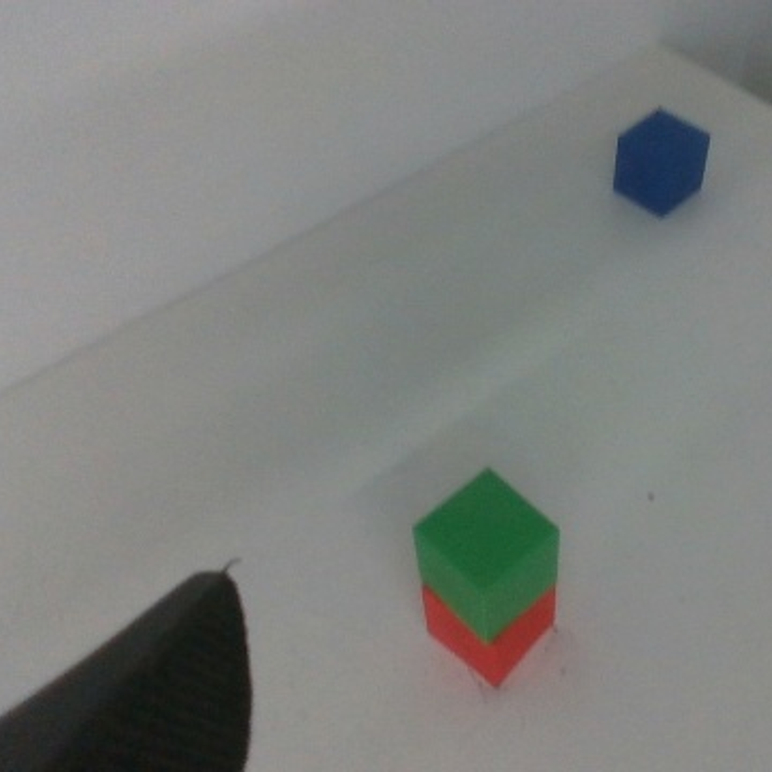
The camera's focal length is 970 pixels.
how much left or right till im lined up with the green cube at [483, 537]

left by 1.6 cm

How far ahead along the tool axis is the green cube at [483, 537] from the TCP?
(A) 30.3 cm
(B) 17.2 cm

(A) 30.3 cm

